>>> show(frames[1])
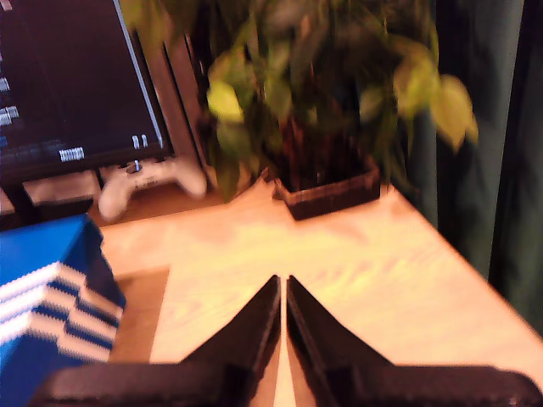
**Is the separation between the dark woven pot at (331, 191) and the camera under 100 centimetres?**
yes

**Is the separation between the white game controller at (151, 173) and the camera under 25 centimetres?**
no

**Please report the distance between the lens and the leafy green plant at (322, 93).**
43.8 centimetres

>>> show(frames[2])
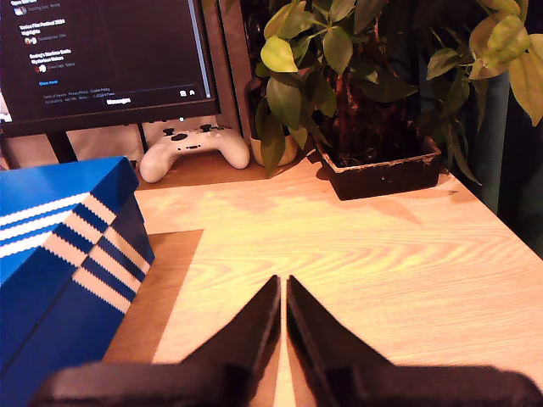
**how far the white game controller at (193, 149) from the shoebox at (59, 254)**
34.3 centimetres

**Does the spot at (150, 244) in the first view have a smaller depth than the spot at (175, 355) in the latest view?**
no

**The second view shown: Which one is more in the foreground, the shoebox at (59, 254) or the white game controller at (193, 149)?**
the shoebox

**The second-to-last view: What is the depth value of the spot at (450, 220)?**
73.2 centimetres

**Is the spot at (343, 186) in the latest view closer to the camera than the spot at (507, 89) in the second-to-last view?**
yes

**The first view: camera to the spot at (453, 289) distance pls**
36.1 centimetres

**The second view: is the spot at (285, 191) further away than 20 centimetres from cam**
yes

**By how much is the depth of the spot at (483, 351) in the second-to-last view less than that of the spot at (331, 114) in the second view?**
13.0 centimetres

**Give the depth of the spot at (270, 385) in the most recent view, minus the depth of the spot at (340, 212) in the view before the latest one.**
-39.3 centimetres

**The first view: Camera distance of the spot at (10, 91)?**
41.1 centimetres

